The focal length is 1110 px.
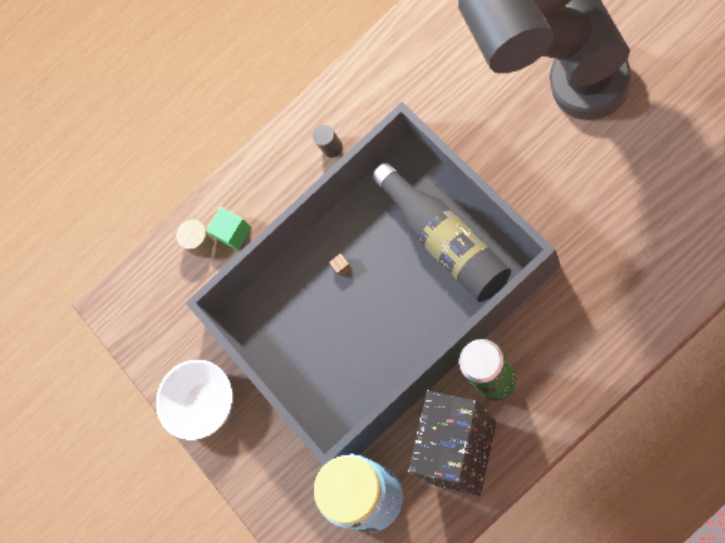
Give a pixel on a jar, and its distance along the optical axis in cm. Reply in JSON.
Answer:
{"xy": [358, 494], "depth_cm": 132.7}

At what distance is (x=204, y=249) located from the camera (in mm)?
1592

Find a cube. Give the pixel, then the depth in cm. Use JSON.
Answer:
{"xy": [228, 228], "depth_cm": 156.5}

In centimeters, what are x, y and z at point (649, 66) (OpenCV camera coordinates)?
(39.2, -28.0, 151.5)

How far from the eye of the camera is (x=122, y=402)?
8.261 feet

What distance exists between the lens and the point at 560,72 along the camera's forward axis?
4.947 ft

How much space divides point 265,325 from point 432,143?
340 mm

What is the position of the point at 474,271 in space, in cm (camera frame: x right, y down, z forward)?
(14.4, 0.0, 143.1)

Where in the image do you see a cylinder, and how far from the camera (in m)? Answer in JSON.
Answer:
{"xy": [195, 238], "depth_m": 1.578}

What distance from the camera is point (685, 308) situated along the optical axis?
141.0 centimetres

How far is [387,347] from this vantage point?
1494 millimetres

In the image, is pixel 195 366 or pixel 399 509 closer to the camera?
pixel 399 509

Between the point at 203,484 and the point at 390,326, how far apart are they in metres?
1.063

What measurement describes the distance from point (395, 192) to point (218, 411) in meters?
0.385

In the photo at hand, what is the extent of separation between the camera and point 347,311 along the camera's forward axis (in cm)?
152.3

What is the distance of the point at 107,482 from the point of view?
8.111 ft

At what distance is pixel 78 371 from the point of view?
2.569 meters

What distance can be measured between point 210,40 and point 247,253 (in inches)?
53.25
